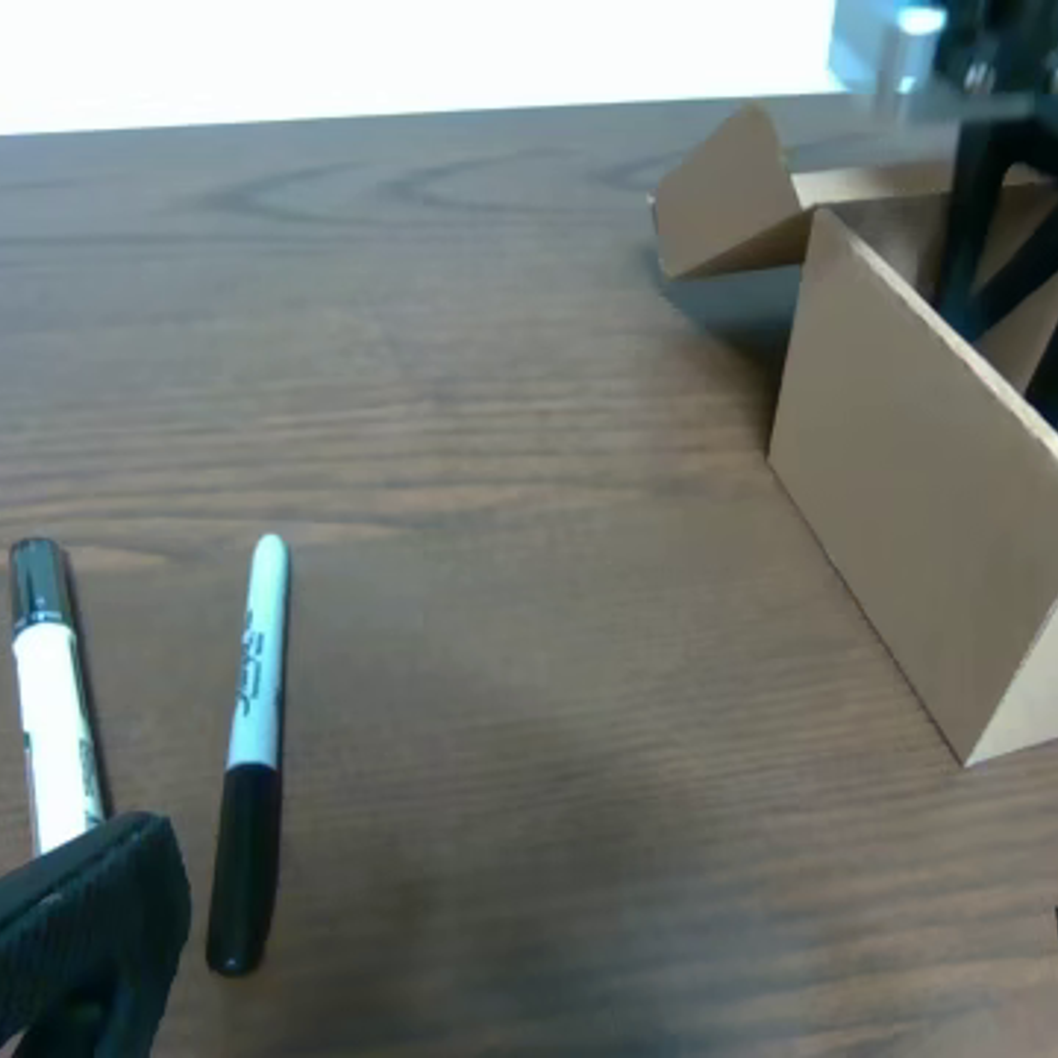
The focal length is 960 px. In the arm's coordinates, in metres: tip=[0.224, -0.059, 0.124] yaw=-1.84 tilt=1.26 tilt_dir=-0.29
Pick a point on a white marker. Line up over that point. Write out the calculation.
White marker: at (60, 747)
Where the gripper would land: below the picture
Error right in the picture ≈ -0.133 m
Error up in the picture ≈ 0.089 m
Picture right, in the arm's axes = (cos(yaw), sin(yaw)) = (cos(-1.84), sin(-1.84)) = (-0.266, -0.964)
Picture up, in the arm's axes = (-sin(yaw), cos(yaw)) = (0.964, -0.266)
Move = error right × picture right + error up × picture up = -0.133 × (-0.266, -0.964) + 0.089 × (0.964, -0.266) = (0.121, 0.105) m
Target = tip + move = (0.224, -0.059) + (0.121, 0.105) = (0.345, 0.046) m
Length of the move = √(0.121² + 0.105²) = 0.160 m
Lined up before moving (within 0.02 m)? 0.160 ≥ 0.02, so no
